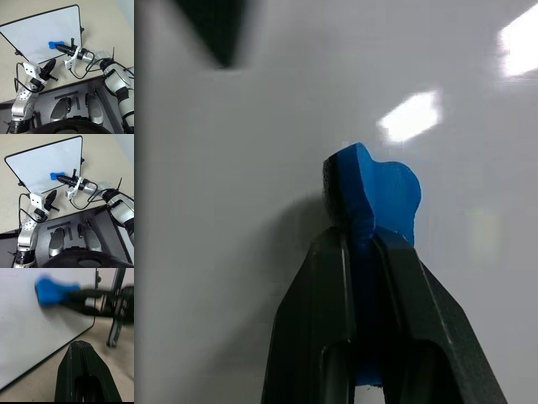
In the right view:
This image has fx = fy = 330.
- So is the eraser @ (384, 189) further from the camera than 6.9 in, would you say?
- No
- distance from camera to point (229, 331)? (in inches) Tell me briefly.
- In camera coordinates, point (229, 331) has a depth of 3.9 in.
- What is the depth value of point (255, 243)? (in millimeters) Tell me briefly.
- Measured from the camera, point (255, 243) is 107 mm away.
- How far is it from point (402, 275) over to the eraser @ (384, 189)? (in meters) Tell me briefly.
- A straight line from point (402, 275) to the eraser @ (384, 189) would be 0.034 m long.
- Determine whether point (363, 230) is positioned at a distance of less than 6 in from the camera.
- Yes
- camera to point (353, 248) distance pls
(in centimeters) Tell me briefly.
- Relative to the camera, point (353, 248) sits at a depth of 8.3 cm.
